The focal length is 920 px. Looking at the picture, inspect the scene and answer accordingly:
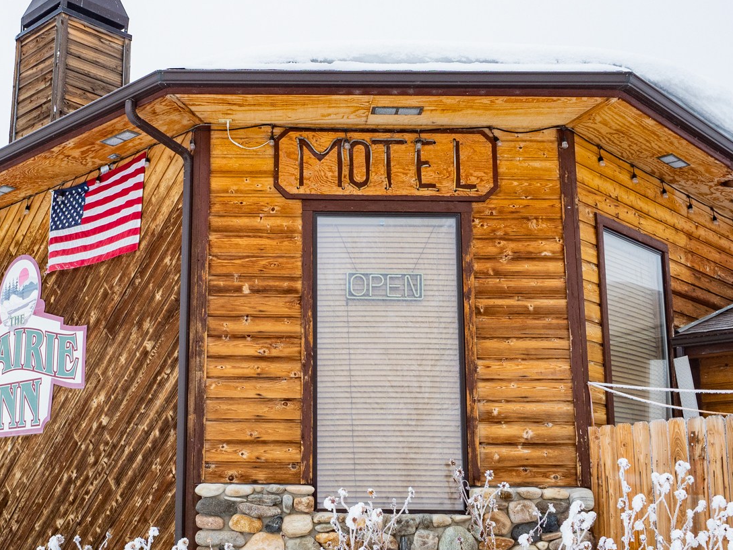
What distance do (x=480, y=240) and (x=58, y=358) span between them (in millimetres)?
4387

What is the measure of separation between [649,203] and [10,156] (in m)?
6.56

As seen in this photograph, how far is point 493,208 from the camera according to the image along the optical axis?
8.42 m

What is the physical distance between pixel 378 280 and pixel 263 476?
6.53ft

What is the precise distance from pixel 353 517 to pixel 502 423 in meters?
1.70

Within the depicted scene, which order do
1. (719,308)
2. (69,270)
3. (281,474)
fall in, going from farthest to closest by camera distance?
1. (719,308)
2. (69,270)
3. (281,474)

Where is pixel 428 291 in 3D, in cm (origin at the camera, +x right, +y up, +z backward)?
(54, -15, -822)

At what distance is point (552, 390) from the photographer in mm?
8104

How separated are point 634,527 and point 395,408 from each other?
6.89 ft

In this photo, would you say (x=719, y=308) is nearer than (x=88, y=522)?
No

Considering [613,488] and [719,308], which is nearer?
[613,488]

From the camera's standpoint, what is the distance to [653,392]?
9.58 metres

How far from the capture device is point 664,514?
7.27 meters

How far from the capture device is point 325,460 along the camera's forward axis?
770cm

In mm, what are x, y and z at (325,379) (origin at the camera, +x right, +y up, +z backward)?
(-352, -901, -7891)

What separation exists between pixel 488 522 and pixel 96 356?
403cm

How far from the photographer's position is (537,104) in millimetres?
8101

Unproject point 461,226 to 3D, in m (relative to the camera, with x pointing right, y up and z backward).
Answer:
(0.83, 0.43, -8.35)

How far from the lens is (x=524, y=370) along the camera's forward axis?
811 centimetres

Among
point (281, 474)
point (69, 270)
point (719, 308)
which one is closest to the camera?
point (281, 474)

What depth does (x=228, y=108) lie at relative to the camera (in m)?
7.94

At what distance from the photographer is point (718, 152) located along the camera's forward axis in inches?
378
